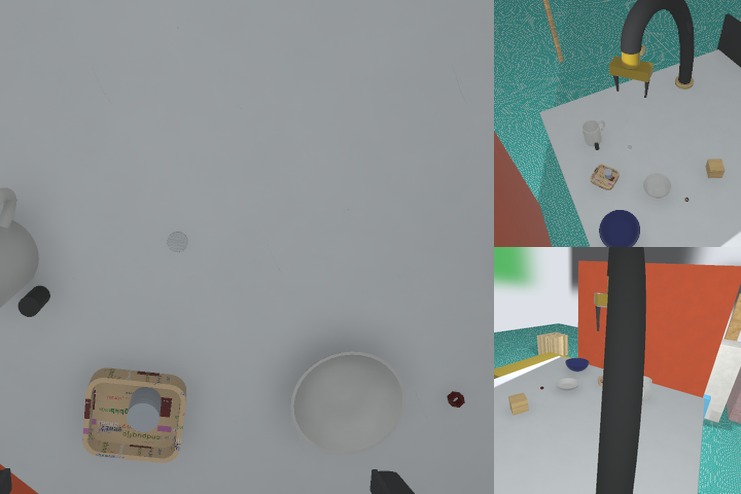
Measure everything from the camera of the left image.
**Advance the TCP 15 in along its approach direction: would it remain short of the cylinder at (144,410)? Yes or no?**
no

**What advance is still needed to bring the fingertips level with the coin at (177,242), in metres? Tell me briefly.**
The axial distance from the jaws to the coin at (177,242) is 0.299 m.

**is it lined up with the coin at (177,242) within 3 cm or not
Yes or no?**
yes

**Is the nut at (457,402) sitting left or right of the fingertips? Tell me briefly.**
With respect to the fingers, the nut at (457,402) is located on the right.

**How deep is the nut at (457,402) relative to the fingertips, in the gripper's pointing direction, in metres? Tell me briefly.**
Looking down the gripper's axis, the fingertips are behind the nut at (457,402) by 0.304 m.

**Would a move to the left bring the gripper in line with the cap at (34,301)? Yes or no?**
yes

